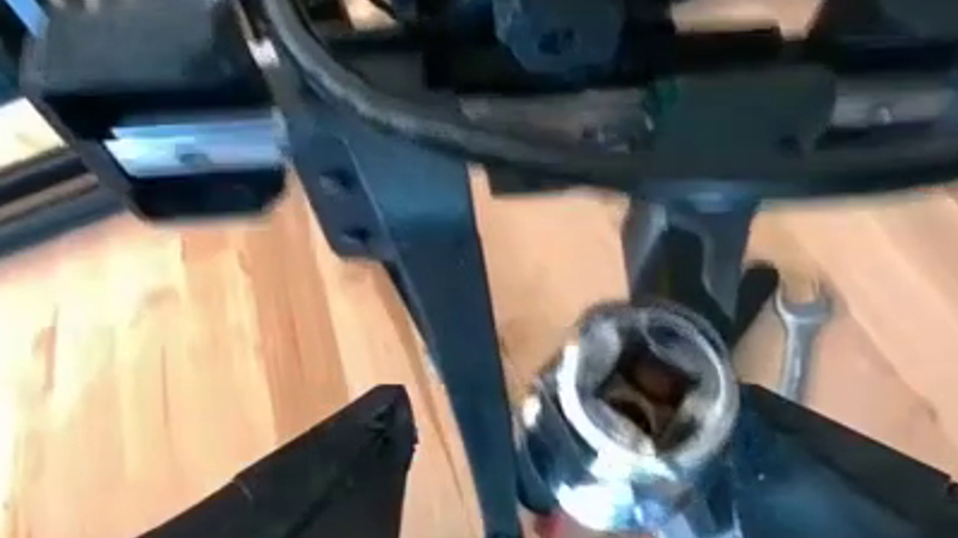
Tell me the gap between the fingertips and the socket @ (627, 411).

~1.4 centimetres

